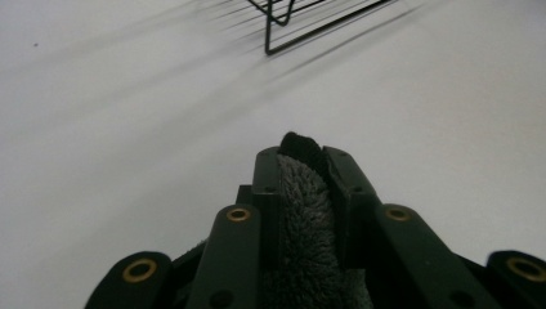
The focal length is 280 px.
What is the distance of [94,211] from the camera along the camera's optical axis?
0.153m

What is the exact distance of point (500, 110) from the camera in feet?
0.752

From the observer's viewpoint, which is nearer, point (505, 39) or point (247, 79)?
point (247, 79)

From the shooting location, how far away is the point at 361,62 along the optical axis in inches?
9.65

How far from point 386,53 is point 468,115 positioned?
87 millimetres

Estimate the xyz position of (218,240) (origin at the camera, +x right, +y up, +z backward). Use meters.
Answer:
(-0.012, -0.019, -0.062)

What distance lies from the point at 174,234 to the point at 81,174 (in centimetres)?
6.9

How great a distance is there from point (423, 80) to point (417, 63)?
22 millimetres

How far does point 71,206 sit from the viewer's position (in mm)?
153

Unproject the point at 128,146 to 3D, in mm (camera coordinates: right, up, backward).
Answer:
(-92, 5, -177)

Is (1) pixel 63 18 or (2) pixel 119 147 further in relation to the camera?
(1) pixel 63 18

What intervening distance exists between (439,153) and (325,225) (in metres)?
0.154

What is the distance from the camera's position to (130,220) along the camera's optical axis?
152mm

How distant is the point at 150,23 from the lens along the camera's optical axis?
0.246 m

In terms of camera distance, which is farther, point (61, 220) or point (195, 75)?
point (195, 75)

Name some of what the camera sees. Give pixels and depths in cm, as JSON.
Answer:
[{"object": "plush cloth", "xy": [309, 225], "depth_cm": 8.6}]

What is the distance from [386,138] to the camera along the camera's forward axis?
0.201 metres

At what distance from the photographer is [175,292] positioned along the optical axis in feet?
0.197
